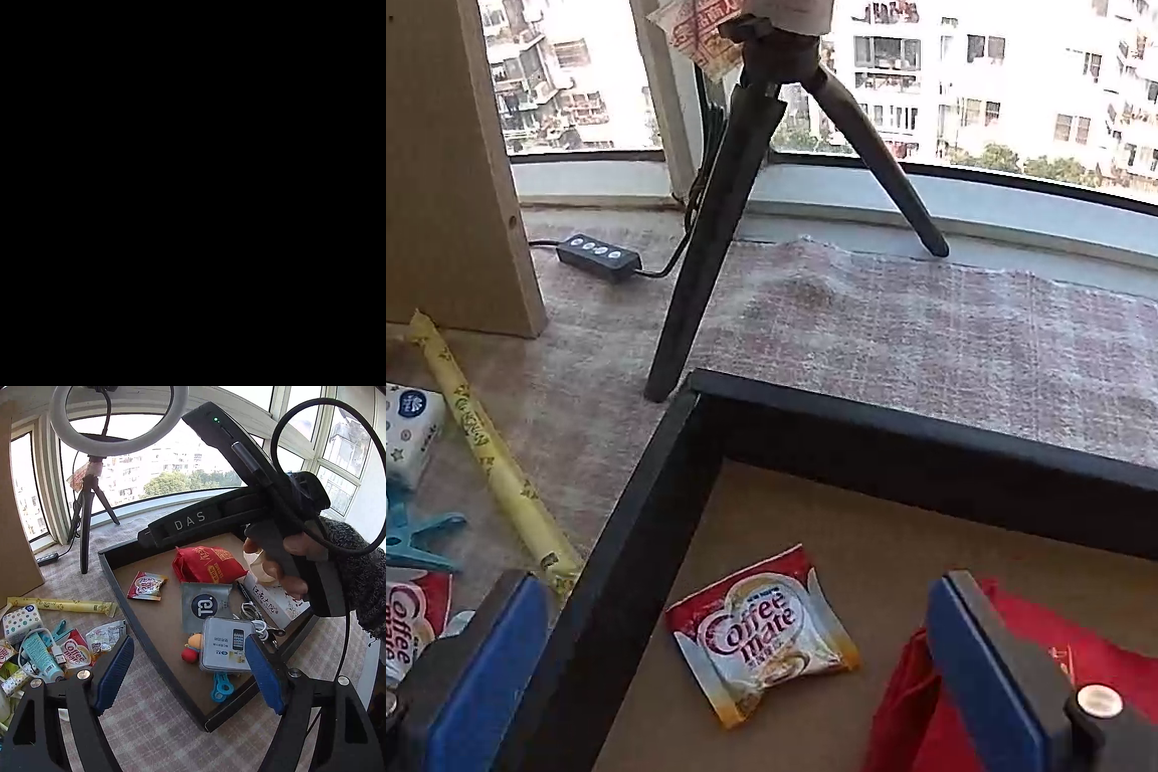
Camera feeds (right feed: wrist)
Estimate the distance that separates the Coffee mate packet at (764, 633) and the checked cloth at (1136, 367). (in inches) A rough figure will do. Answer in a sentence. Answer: The vector from the Coffee mate packet at (764, 633) to the checked cloth at (1136, 367) has a length of 10 inches.
